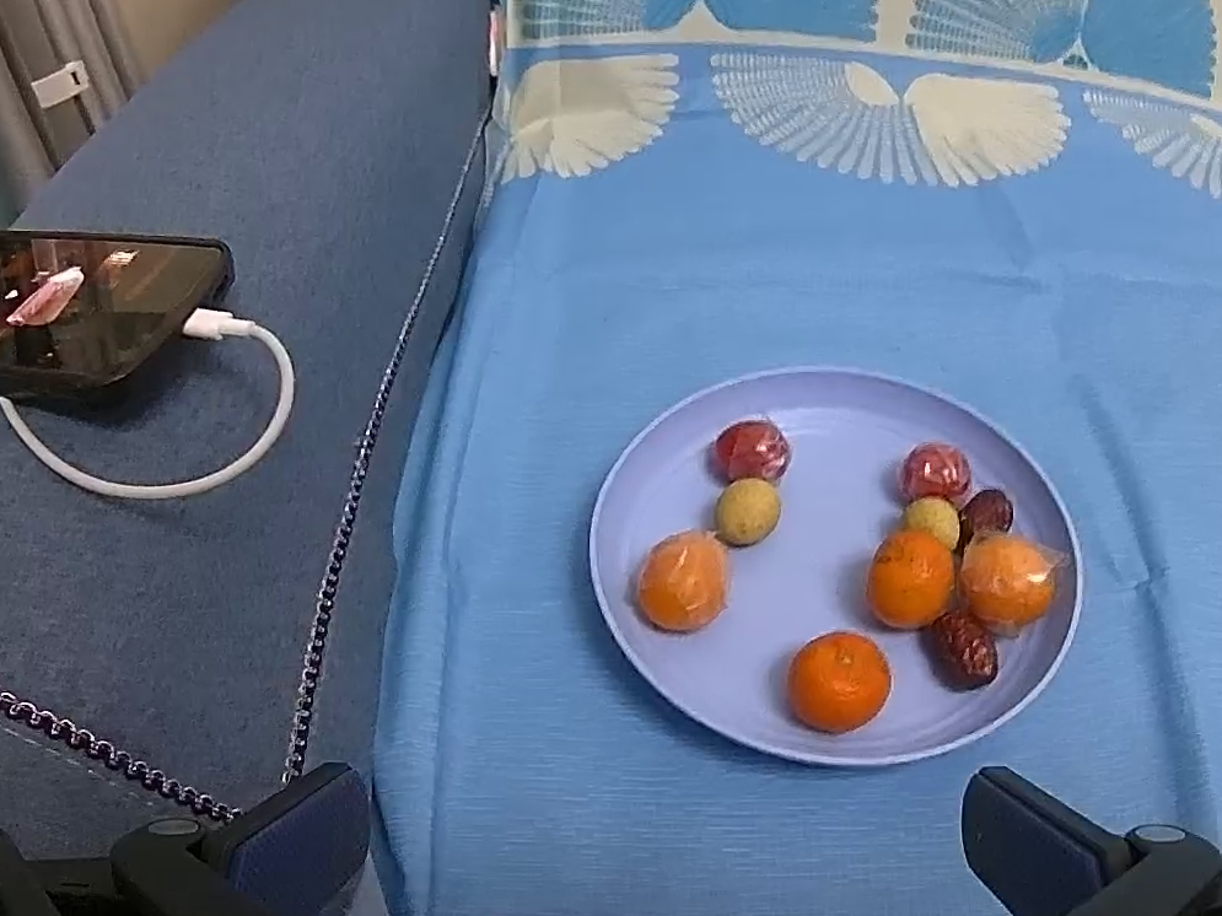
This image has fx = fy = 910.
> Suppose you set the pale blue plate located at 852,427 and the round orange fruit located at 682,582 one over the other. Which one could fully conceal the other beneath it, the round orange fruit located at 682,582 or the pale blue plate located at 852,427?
The pale blue plate.
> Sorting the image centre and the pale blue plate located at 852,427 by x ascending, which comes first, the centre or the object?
The centre.
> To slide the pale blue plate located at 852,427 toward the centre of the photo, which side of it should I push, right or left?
Right.
